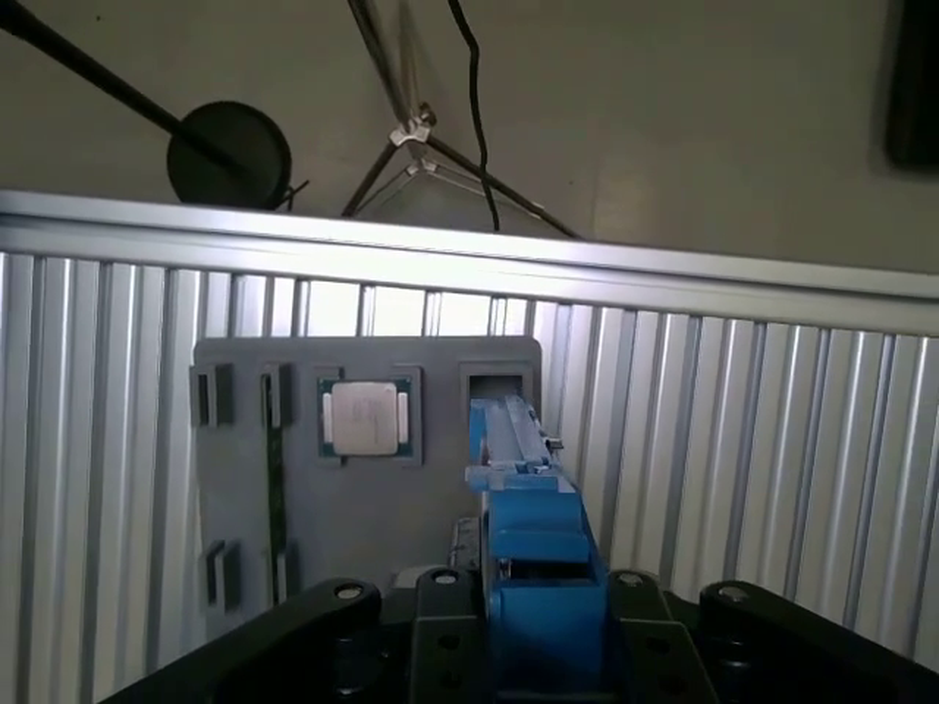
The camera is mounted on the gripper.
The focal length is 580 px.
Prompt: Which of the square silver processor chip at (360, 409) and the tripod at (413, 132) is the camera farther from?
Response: tripod

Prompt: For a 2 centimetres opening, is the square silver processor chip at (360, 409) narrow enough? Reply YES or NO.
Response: NO

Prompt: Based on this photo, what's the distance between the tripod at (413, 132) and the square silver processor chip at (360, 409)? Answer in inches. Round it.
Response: 21

